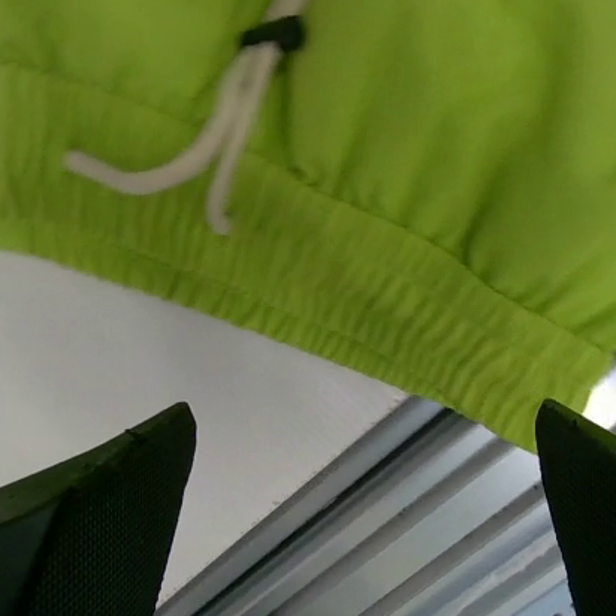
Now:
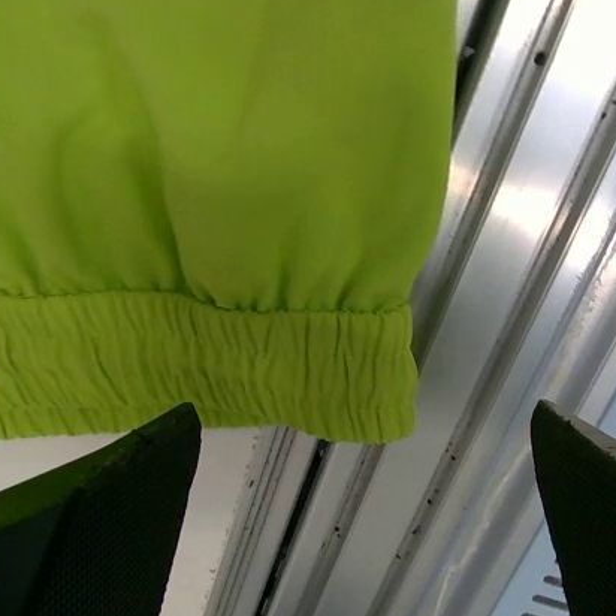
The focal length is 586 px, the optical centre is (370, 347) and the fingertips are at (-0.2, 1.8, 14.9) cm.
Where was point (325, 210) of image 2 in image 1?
out of view
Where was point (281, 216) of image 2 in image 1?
[601, 240]
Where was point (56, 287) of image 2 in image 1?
[353, 196]
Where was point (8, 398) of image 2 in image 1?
[218, 269]
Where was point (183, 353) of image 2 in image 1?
[418, 305]
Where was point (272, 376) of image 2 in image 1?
[489, 361]
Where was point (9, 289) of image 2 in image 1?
[309, 176]
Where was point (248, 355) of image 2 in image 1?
[484, 335]
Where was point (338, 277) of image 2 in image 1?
[592, 308]
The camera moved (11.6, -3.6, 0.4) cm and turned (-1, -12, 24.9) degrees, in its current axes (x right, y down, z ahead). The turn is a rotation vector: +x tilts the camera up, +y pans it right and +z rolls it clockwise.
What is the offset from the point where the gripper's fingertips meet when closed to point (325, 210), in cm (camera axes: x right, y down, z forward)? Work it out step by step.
Same point in image 1: out of view, so can't triangulate
Depth ≈ 17.8 cm
Right of the camera = (x - centre x) · depth / focal length = (325 - 370) · 17.8 / 586 = -1.4 cm
Down from the camera = (y - centre y) · depth / focal length = (210 - 347) · 17.8 / 586 = -4.2 cm
From the fingertips = (right, down, depth) - fingertips = (-1.4, -4.2, 17.8) - (-0.2, 1.8, 14.9) = (-1.2, -6.0, 2.9) cm
Is that point where the fingertips would close? no
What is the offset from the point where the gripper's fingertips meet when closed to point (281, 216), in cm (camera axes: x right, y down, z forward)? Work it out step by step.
Same point in image 1: (601, 240)
Lens distortion: small
Without the rotation = (601, 240) rotated by (1, 12, -24.9) degrees = (675, 93)
Shift in x = 675 - 281 = 394 px
Pixels from centre = 675 - 370 = 305 px
Depth = (focal length · move right - pixels from centre · move ahead) / shift = (586 · 11.6 - 305 · 0.4) / 394 = (6797.6 - 122) / 394 = 6675.6 / 394 = 16.9 cm
Right of the camera = (x - centre x) · depth / focal length = (281 - 370) · 16.9 / 586 = -2.6 cm
Down from the camera = (y - centre y) · depth / focal length = (216 - 347) · 16.9 / 586 = -3.8 cm
From the fingertips = (right, down, depth) - fingertips = (-2.6, -3.8, 16.9) - (-0.2, 1.8, 14.9) = (-2.4, -5.6, 2.0) cm
Is that point where the fingertips would close? no
